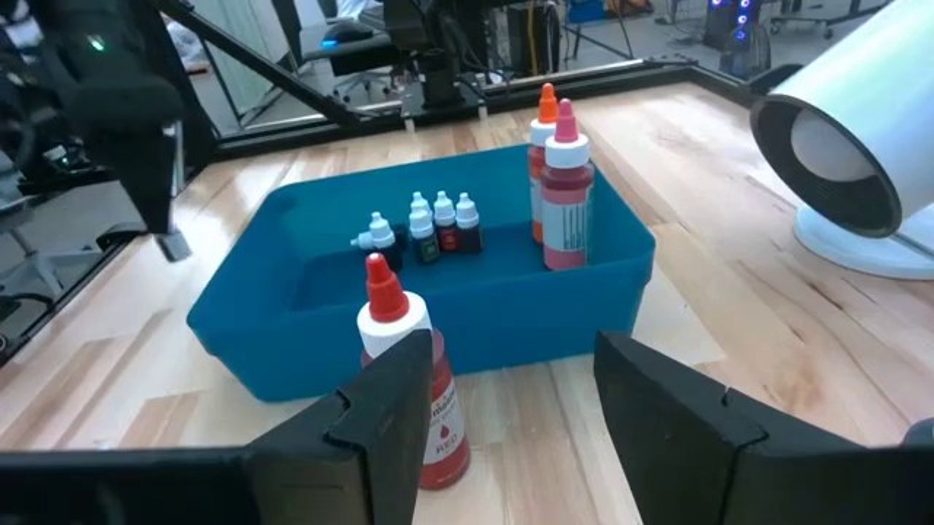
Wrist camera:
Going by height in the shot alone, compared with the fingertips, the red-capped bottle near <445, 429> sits lower.
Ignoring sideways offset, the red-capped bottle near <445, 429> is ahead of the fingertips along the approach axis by 71 mm.
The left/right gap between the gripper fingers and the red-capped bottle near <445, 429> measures 21 mm left.
